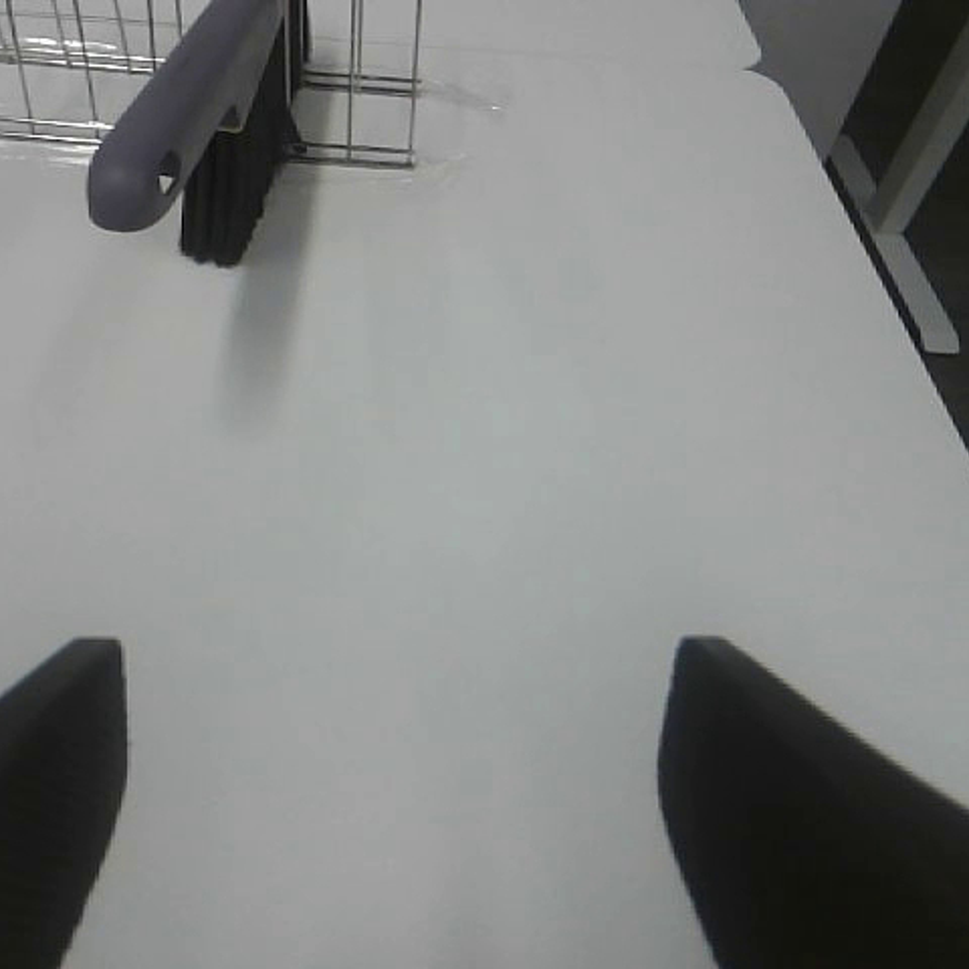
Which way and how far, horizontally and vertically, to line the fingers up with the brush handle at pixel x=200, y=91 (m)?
0.069 m left; 0.062 m up.
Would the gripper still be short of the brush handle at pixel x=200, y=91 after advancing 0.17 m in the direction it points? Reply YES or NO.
YES.
